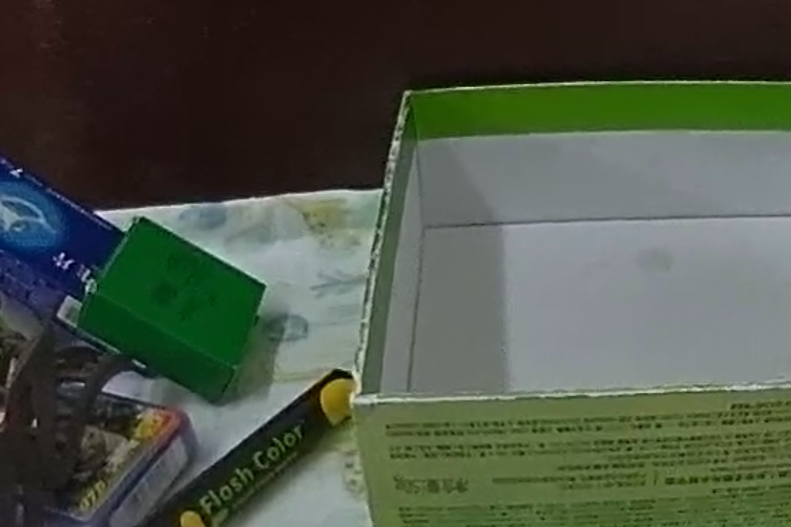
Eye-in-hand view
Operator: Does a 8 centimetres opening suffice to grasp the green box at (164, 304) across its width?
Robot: yes
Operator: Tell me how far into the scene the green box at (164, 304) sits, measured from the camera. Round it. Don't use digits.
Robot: thirty centimetres
